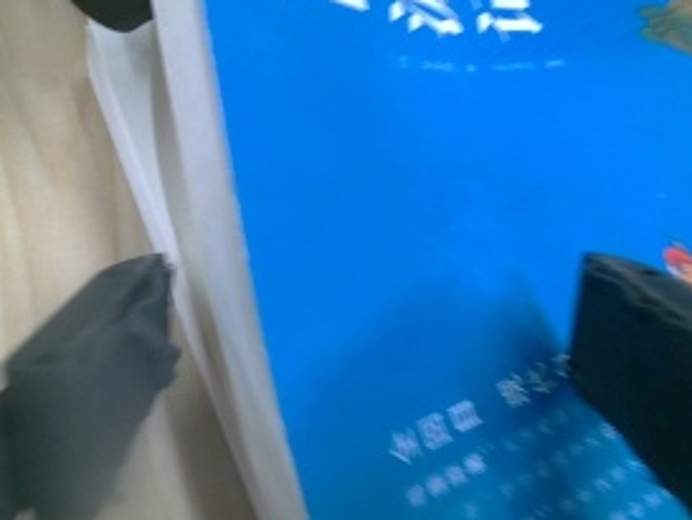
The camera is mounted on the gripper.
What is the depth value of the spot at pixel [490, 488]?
9.2 centimeters, roughly.

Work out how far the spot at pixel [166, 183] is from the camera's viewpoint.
13.4 centimeters, roughly.

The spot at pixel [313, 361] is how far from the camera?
It's about 8.6 centimeters away.

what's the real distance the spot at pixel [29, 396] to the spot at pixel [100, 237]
Around 7.5 centimeters, point to point.

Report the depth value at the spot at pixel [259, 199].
Close to 9.2 centimeters.

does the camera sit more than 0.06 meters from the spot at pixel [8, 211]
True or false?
true

